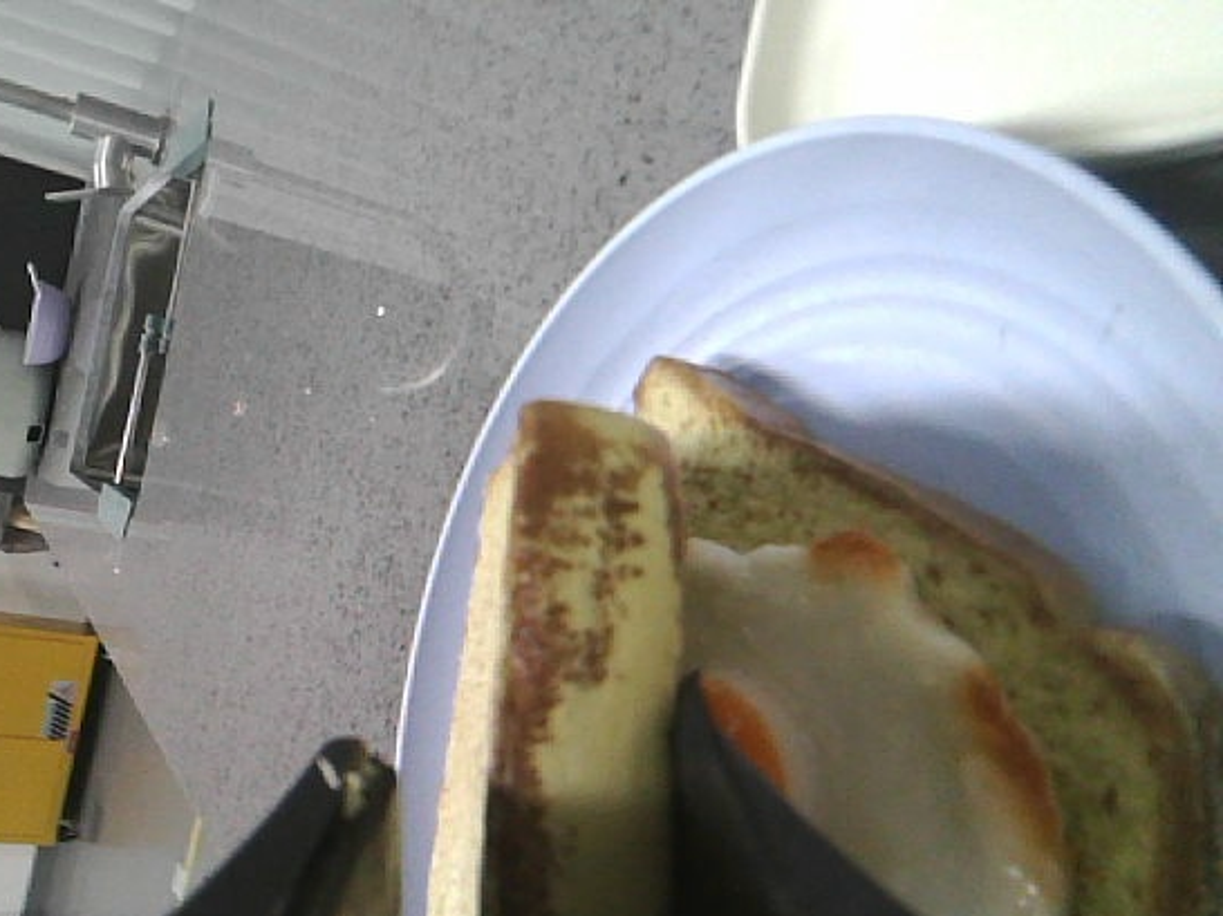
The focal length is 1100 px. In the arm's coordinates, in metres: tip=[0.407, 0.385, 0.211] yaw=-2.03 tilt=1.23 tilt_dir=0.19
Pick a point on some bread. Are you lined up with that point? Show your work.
Bread: at (1105, 706)
Going straight down, the gripper lands at: (527, 814)
Offset right in the picture ≈ 0.028 m
Offset up in the picture ≈ 0.013 m
Picture right, in the arm's axes = (cos(yaw), sin(yaw)) = (cos(-2.03), sin(-2.03)) = (-0.443, -0.896)
Picture up, in the arm's axes = (-sin(yaw), cos(yaw)) = (0.896, -0.443)
Move = offset right × picture right + offset up × picture up = 0.028 × (-0.443, -0.896) + 0.013 × (0.896, -0.443) = (-0.001, -0.031) m
Goal = tip + move = (0.407, 0.385) + (-0.001, -0.031) = (0.406, 0.354) m
Distance to move = √((-0.001)² + (-0.031)²) = 0.031 m
Lined up (within 0.02 m)? 0.031 ≥ 0.02, so no
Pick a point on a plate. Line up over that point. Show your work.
Plate: at (957, 303)
Going straight down, the gripper lands at: (527, 814)
Offset right in the picture ≈ 0.016 m
Offset up in the picture ≈ 0.084 m
Picture right, in the arm's axes = (cos(yaw), sin(yaw)) = (cos(-2.03), sin(-2.03)) = (-0.443, -0.896)
Picture up, in the arm's axes = (-sin(yaw), cos(yaw)) = (0.896, -0.443)
Move = offset right × picture right + offset up × picture up = 0.016 × (-0.443, -0.896) + 0.084 × (0.896, -0.443) = (0.068, -0.052) m
Goal = tip + move = (0.407, 0.385) + (0.068, -0.052) = (0.475, 0.333) m
Distance to move = √(0.068² + (-0.052)²) = 0.086 m
Lined up before moving (within 0.02 m)? 0.086 ≥ 0.02, so no
